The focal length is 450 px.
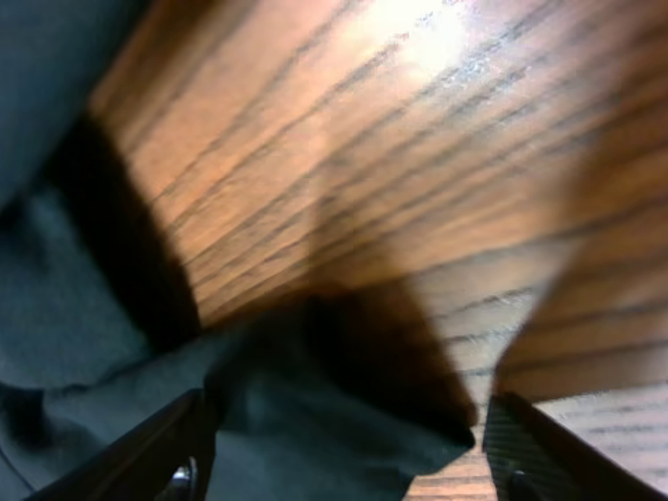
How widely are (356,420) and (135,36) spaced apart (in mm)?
96

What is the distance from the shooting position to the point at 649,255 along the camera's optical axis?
0.233ft

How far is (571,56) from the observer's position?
63 millimetres

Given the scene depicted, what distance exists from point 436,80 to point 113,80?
0.07 m

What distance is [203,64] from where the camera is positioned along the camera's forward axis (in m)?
0.09

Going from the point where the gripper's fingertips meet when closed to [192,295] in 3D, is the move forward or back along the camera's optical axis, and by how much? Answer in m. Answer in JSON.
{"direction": "forward", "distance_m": 0.031}

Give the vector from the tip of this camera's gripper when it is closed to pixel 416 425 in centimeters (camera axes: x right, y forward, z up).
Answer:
(1.6, 0.7, -0.5)

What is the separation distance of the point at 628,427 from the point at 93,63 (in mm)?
124

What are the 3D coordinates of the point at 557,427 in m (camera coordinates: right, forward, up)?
(0.036, 0.072, -0.029)

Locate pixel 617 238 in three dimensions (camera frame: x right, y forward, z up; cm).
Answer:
(4.6, 7.2, 0.2)

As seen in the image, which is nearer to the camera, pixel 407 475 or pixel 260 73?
pixel 260 73

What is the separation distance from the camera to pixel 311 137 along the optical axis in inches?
3.41

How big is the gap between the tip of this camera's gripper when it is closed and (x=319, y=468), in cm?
2.7

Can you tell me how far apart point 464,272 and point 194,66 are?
67 millimetres

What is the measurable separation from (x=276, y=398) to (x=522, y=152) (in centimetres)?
7.6

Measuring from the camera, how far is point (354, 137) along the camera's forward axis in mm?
83

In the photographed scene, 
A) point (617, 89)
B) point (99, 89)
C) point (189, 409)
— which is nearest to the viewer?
point (617, 89)

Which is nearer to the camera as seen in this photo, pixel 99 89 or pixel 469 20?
pixel 469 20

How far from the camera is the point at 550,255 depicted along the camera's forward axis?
0.08m

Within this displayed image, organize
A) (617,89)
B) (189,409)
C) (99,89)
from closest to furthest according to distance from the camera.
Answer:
(617,89)
(189,409)
(99,89)

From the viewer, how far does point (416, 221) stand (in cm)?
8.6

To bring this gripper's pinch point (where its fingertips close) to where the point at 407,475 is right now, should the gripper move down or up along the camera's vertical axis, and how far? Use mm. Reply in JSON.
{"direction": "down", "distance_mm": 21}

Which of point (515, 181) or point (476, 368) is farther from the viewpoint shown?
point (476, 368)

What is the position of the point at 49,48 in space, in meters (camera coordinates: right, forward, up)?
(-0.050, 0.080, 0.035)

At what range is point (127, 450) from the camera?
67mm

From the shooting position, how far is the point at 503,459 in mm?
85
